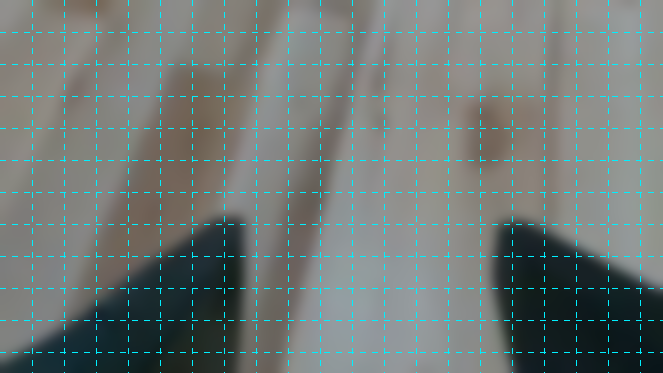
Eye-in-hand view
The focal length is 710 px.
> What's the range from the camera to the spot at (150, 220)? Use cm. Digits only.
30.1
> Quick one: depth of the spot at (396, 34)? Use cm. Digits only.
35.3
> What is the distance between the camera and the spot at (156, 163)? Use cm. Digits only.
31.4
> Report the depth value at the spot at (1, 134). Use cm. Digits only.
31.9
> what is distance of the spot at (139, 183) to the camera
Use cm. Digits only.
30.9
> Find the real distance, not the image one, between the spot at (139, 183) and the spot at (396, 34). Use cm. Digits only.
14.5
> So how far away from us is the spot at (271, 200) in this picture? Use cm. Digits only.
30.6
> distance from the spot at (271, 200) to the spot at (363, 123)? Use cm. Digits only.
5.7
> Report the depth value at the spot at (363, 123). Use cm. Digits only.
32.6
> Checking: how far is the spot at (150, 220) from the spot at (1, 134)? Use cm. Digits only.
8.5
